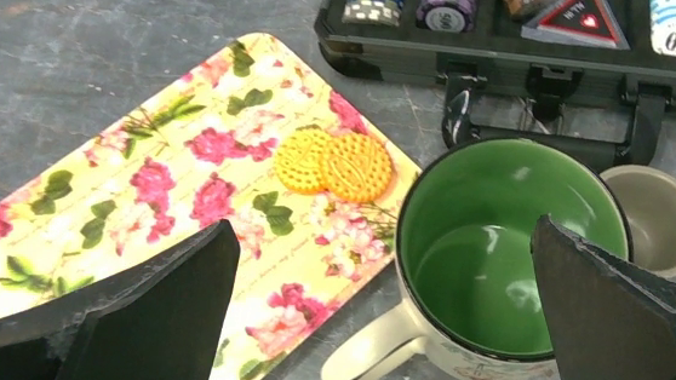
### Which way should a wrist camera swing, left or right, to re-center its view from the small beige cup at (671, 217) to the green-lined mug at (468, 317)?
left

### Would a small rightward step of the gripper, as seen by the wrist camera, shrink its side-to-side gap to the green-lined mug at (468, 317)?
yes

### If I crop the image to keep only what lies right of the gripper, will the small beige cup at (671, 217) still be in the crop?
yes

